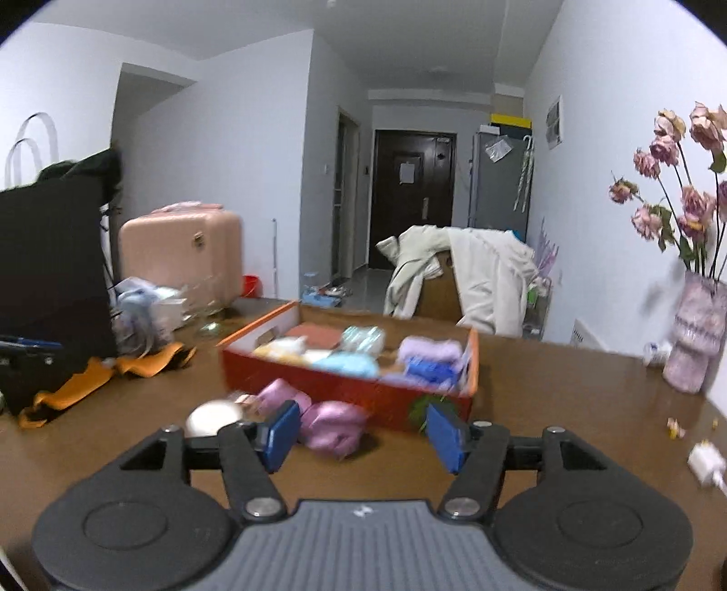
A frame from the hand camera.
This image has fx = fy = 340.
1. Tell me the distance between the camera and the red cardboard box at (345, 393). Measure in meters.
0.4 metres
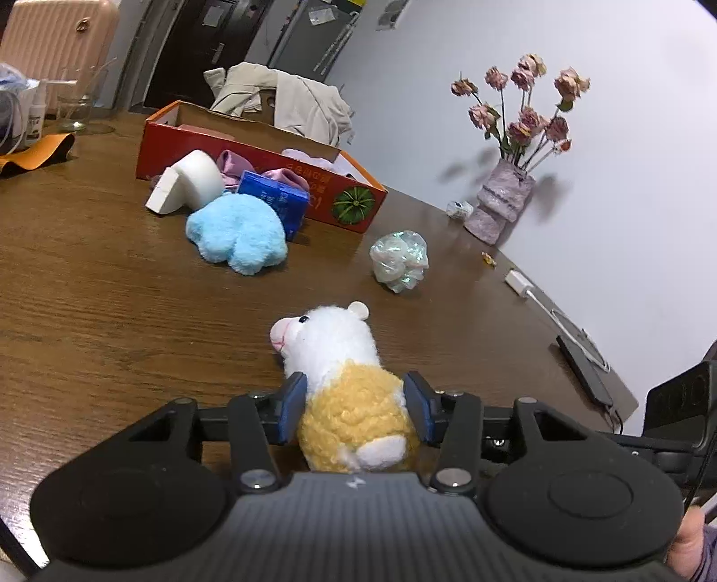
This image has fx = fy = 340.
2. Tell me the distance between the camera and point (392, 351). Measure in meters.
0.3 metres
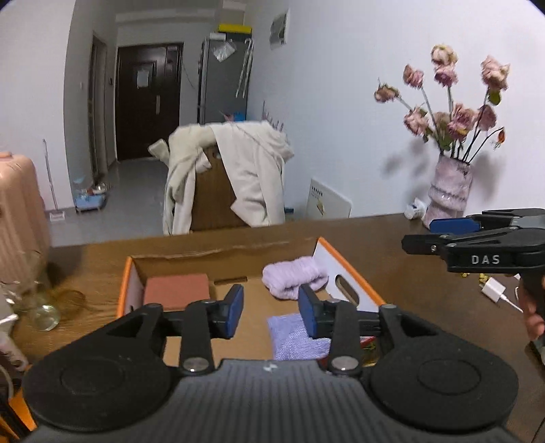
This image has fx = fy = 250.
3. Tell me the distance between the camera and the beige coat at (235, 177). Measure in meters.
1.0 metres
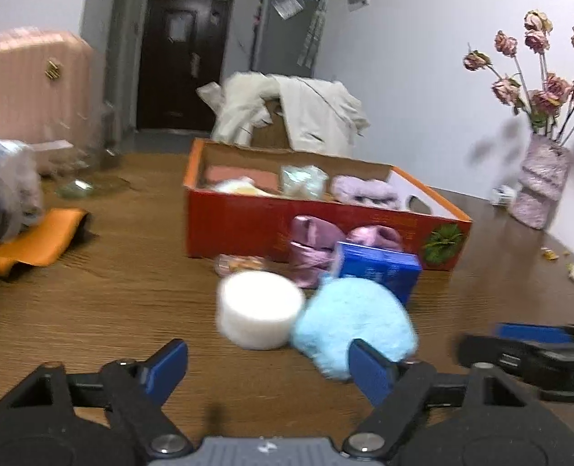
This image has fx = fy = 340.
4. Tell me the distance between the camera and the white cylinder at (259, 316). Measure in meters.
0.2 metres
